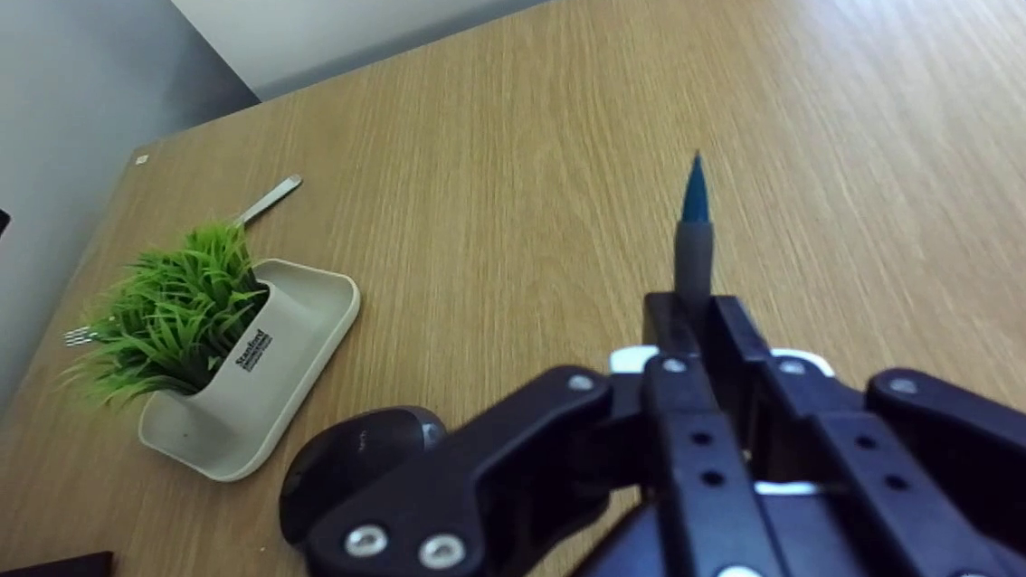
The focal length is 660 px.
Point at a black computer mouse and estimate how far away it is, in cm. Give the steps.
Location: (380, 438)
Opposite edges: (279, 510), (419, 407)
Span in the image = √((419 - 279)² + (510 - 407)²) = 174 px
Physical span ≈ 9.0 cm
Depth = focal length × physical span / span in the image = 660 × 9.0 / 174 = 34.1 cm
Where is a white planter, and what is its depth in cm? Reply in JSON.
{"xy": [214, 429], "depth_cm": 39.5}
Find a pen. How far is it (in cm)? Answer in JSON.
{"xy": [693, 227], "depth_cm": 15.5}
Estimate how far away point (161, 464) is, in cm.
40.5
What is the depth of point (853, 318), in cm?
31.0
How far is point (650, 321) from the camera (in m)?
0.16
